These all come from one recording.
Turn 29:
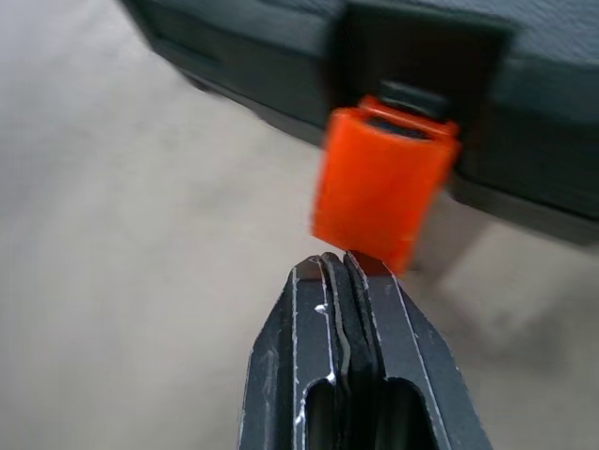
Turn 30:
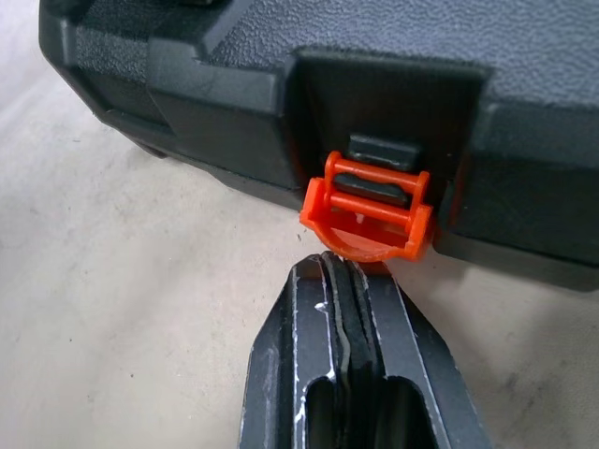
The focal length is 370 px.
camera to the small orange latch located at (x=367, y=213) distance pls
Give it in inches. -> Maybe 3.0 in.
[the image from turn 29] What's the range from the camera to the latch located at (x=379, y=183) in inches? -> The camera is 3.2 in from the latch located at (x=379, y=183).
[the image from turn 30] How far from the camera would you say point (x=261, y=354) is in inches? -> Approximately 2.5 in.
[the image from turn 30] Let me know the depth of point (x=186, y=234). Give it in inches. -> Around 5.3 in.
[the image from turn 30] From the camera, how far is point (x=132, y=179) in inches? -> I'd say 6.0 in.
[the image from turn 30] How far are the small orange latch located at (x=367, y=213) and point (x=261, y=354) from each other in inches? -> Approximately 1.4 in.
